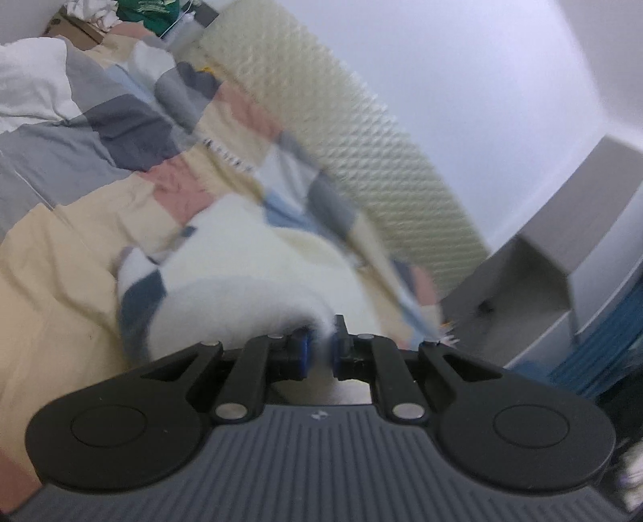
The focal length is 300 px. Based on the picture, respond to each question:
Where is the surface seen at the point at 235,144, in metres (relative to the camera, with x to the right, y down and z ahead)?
(-0.227, -0.283, 0.737)

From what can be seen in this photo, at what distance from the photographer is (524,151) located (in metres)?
1.359

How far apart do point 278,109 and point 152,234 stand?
2.942 feet

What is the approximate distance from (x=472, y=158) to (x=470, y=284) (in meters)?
0.745

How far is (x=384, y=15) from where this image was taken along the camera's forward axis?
3.280ft

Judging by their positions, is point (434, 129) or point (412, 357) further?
point (434, 129)

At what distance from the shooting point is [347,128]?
1.162m

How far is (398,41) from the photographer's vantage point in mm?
1065

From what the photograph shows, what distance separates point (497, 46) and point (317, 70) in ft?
3.189

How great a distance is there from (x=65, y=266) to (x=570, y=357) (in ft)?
8.446

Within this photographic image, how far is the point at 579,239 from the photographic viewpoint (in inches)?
45.65

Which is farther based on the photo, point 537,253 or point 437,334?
point 537,253

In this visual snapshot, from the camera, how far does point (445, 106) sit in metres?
1.222

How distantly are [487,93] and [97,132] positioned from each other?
1.585 meters

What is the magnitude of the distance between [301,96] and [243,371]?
1.194 m

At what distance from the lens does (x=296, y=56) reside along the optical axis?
1003 millimetres

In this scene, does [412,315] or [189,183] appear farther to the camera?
[412,315]

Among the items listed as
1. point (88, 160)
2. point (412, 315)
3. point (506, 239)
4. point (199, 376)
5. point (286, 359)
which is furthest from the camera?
point (506, 239)

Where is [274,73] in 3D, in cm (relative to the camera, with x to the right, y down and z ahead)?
(-18.6, -69.9, 102.1)

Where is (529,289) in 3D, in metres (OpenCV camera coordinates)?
(1.325, 0.235, 1.578)

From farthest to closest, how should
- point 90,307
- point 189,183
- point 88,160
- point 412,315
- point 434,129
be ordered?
1. point 434,129
2. point 412,315
3. point 189,183
4. point 88,160
5. point 90,307

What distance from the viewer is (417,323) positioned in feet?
3.119

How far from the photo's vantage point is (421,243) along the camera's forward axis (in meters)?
1.431
